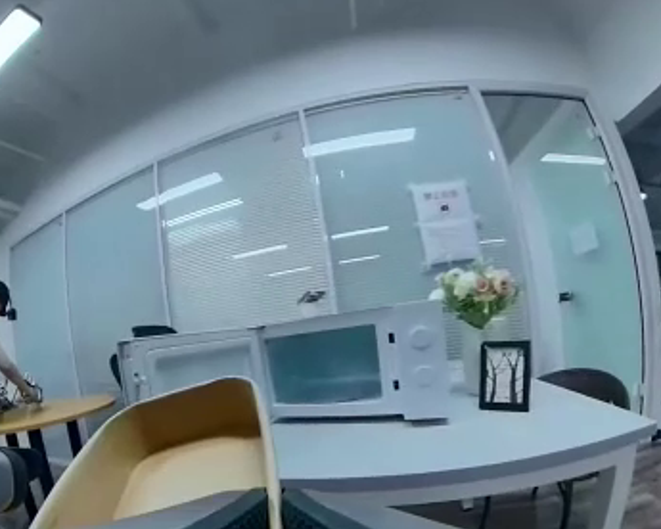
How far apart, point to point, are the surface at (x=372, y=173) and the surface at (x=345, y=236) in cm?
Answer: 42
The surface at (x=113, y=470) and the surface at (x=244, y=353): distance in cm?
Answer: 54
What depth does the camera see the surface at (x=244, y=353) at in cm?
Answer: 63
camera to the surface at (x=372, y=173) distance pls
Use cm.
Answer: 177
